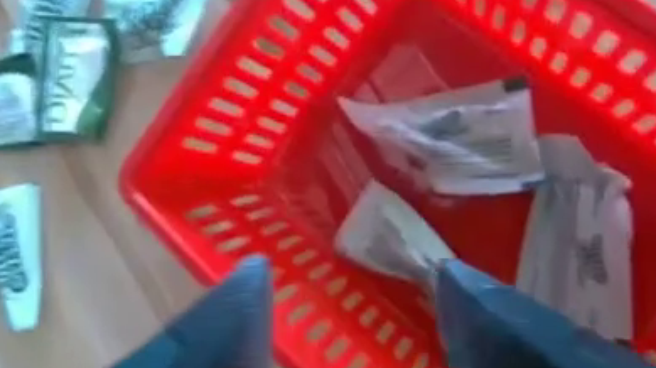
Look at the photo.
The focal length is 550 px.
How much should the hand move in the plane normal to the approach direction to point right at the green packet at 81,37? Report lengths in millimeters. left by 104; up by 34
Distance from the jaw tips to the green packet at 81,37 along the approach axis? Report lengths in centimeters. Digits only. 13.5
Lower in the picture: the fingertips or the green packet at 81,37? the fingertips
